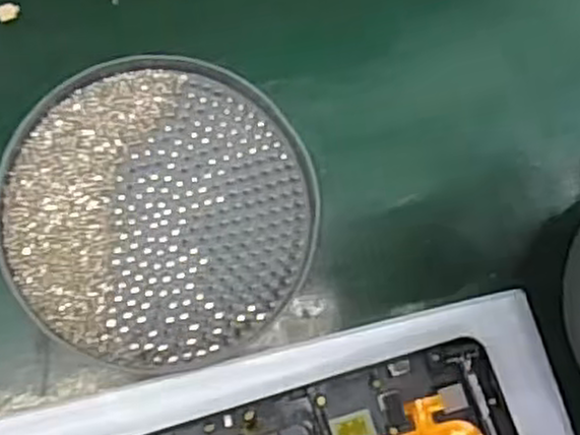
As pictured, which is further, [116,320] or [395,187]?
[395,187]

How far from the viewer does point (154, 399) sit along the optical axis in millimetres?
265

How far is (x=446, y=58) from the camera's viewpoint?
318 millimetres

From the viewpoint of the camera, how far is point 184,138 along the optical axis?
28.4 centimetres

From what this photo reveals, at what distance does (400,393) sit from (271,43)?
0.14m

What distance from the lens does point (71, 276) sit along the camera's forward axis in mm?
262

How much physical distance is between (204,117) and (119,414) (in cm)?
11.4

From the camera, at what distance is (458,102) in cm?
31.4

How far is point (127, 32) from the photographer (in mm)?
298

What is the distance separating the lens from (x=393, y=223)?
303 millimetres

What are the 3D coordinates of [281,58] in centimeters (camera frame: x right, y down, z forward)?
(-0.4, -6.4, 30.9)

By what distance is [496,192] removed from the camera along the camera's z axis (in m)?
0.31

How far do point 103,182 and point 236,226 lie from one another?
0.05 metres

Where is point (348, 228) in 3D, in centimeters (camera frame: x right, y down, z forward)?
(2.1, 0.4, 29.8)

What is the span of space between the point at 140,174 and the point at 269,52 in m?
0.07

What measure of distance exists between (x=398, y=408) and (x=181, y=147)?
0.12 meters

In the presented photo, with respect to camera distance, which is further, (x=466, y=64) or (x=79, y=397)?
(x=466, y=64)

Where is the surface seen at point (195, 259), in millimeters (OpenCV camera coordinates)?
(-35, 15, 276)

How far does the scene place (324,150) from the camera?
302mm

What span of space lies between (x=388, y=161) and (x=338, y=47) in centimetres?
5.1

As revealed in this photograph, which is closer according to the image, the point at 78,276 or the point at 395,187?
the point at 78,276
